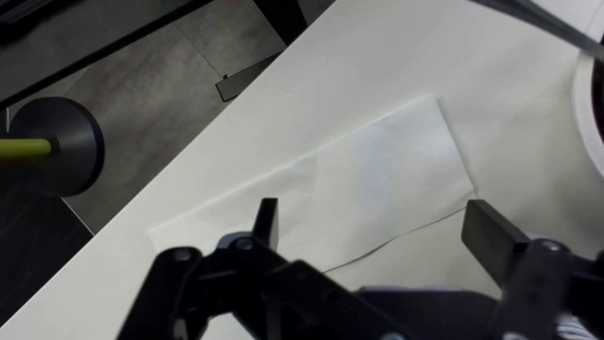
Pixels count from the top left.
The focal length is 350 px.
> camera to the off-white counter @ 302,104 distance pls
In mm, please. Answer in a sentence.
The distance from the camera to the off-white counter @ 302,104 is 245 millimeters.
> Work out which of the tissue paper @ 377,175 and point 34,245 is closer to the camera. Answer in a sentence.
Depth-wise, of the tissue paper @ 377,175 and point 34,245, the nearer is the tissue paper @ 377,175.
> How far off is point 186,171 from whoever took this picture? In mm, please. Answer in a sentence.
Looking through the camera, point 186,171 is about 263 millimeters away.
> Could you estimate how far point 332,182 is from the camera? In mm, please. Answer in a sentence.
The distance from the camera to point 332,182 is 248 millimeters.
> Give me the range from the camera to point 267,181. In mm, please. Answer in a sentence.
The camera sees point 267,181 at a depth of 255 millimeters.
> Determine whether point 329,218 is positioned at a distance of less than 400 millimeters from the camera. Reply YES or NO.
YES
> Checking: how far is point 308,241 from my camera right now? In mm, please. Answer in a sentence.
The distance between the lens and point 308,241 is 255 millimeters.
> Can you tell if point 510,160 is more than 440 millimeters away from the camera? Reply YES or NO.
NO
